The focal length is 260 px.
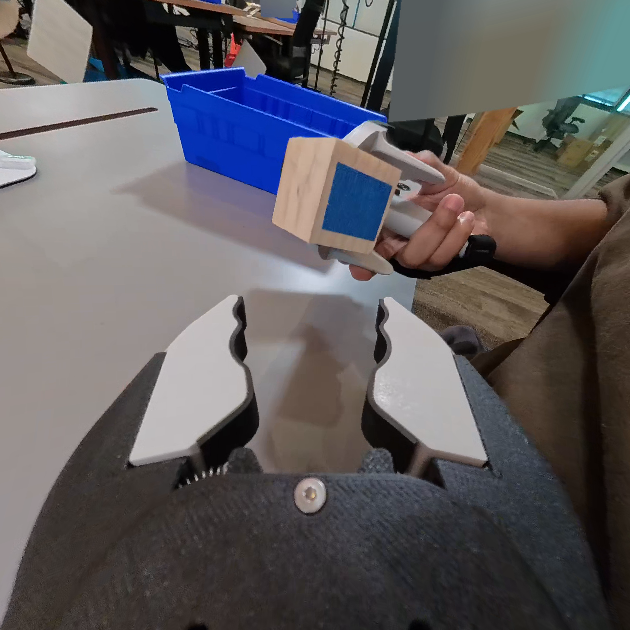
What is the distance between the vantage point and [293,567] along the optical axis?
0.041 m

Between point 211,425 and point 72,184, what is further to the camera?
point 72,184

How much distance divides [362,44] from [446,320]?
5.931 meters

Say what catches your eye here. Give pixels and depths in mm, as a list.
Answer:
- cube (336, 196): 107 mm
- bin (252, 133): 351 mm
- table (102, 273): 248 mm

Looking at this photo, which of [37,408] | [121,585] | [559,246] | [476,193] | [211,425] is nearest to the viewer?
[121,585]

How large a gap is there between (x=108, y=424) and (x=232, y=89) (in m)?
0.594

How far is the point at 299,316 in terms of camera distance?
0.863 ft

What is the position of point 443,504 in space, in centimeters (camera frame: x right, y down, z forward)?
(2.4, 3.5, 4.9)

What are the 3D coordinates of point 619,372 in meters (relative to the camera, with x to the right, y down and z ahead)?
(0.161, 0.031, 0.140)

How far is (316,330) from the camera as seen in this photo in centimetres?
25.6

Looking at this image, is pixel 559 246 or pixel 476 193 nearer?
pixel 476 193

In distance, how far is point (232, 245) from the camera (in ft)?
1.023

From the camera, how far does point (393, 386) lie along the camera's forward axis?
0.077 metres

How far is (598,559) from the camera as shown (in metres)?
0.127

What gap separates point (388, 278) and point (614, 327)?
204mm

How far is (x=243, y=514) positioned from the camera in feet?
0.155

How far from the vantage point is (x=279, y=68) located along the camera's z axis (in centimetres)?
272.2

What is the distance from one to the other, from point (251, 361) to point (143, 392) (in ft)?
0.481
